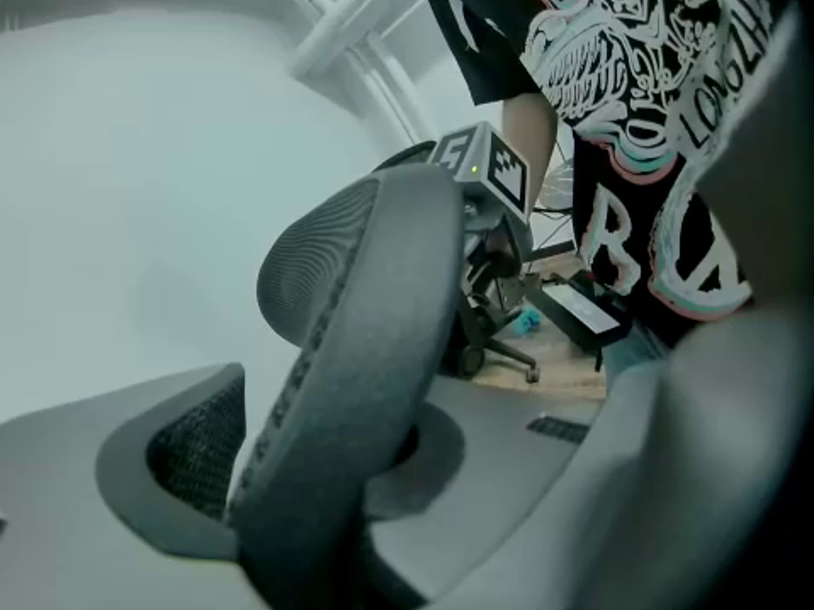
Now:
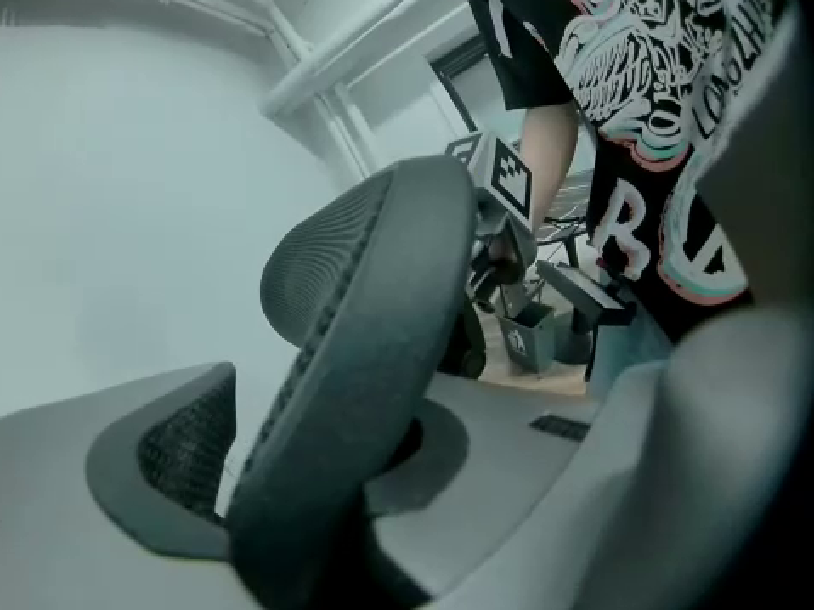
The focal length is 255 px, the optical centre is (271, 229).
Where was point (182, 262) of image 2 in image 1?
[215, 242]
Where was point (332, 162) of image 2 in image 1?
[373, 120]
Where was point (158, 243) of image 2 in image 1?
[189, 225]
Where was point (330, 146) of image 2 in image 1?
[369, 104]
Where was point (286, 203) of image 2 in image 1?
[323, 169]
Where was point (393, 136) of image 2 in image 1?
[437, 88]
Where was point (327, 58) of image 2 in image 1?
[353, 8]
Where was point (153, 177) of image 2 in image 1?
[178, 157]
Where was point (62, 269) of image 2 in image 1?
[92, 261]
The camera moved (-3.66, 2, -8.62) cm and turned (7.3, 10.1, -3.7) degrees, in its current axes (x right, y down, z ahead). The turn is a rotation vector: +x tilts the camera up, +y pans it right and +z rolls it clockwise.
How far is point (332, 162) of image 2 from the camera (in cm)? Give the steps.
Same point in image 1: (373, 120)
Lens distortion: too large to triangulate
Estimated depth ≈ 217.5 cm
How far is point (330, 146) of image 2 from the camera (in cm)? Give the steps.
Same point in image 1: (369, 104)
Lens distortion: too large to triangulate
Estimated depth ≈ 215.6 cm
